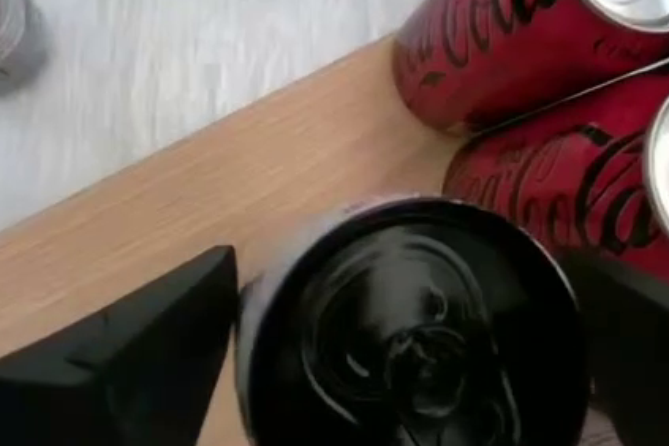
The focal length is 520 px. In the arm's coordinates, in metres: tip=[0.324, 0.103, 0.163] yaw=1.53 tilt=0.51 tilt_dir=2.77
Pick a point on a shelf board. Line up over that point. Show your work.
Shelf board: at (165, 238)
Going straight down, the gripper lands at: (402, 276)
Offset right in the picture ≈ -0.069 m
Offset up in the picture ≈ 0.011 m
Picture right, in the arm's axes = (cos(yaw), sin(yaw)) = (cos(1.53), sin(1.53)) = (0.041, 0.999)
Picture up, in the arm's axes = (-sin(yaw), cos(yaw)) = (-0.999, 0.041)
Move = offset right × picture right + offset up × picture up = -0.069 × (0.041, 0.999) + 0.011 × (-0.999, 0.041) = (-0.014, -0.068) m
Target = tip + move = (0.324, 0.103) + (-0.014, -0.068) = (0.310, 0.035) m
Distance to move = √((-0.014)² + (-0.068)²) = 0.069 m
Lined up to begin with (within 0.02 m)? 0.069 ≥ 0.02, so no
